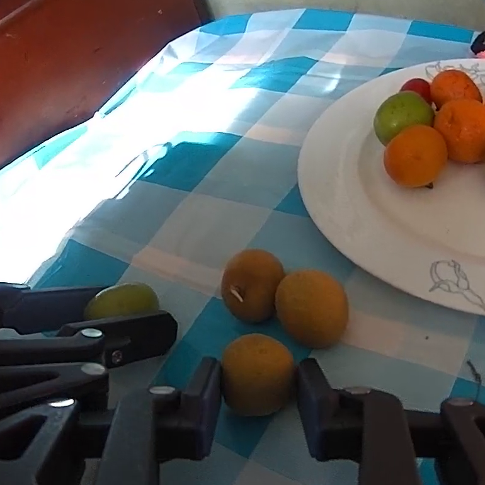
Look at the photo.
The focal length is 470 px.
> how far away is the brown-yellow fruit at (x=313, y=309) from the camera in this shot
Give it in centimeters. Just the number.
17.1
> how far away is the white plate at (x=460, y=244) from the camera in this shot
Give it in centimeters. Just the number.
18.8
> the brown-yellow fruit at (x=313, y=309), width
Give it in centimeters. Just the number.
2.7
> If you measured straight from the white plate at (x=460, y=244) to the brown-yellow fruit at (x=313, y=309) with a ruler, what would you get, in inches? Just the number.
2.9
